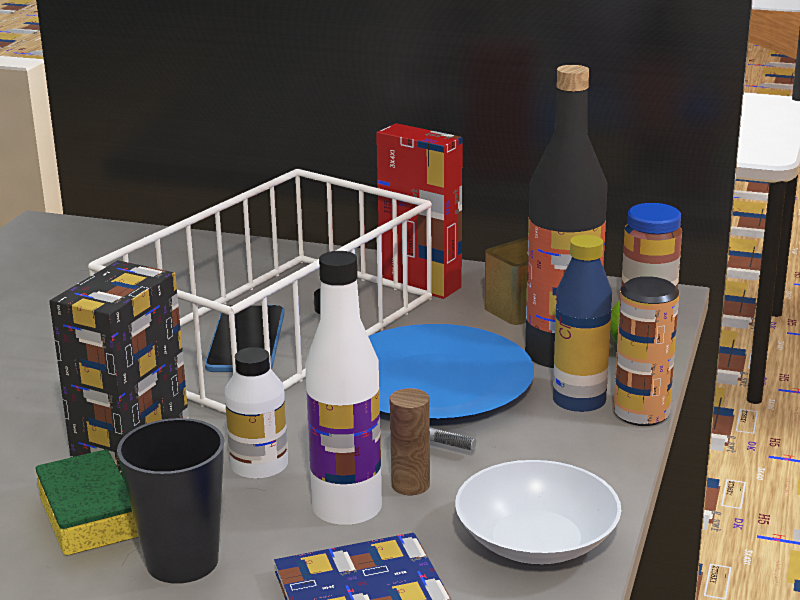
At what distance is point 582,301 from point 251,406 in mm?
320

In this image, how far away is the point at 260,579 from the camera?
110.2 cm

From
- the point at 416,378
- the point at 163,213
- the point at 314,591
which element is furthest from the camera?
the point at 163,213

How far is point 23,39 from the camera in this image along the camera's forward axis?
4.973m

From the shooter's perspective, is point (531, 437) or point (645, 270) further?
point (645, 270)

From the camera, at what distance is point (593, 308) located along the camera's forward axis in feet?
4.221

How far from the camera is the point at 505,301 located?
59.14 inches

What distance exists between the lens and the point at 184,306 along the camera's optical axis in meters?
1.557

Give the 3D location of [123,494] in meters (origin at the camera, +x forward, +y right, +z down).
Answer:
(1.156, -0.229, 0.161)

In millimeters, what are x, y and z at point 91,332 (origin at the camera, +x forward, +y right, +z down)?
(1180, -261, 28)

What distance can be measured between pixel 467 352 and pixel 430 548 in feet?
1.097

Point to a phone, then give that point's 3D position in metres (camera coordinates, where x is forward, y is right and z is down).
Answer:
[244,335], at (1.472, -0.164, 0.038)

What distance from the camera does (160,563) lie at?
1.091 meters

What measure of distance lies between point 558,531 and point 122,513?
14.10 inches

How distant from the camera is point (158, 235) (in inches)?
56.81

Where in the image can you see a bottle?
[343, 401]

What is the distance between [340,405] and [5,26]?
14.450 feet

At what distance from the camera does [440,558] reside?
1.124 m

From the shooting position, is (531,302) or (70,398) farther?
(531,302)
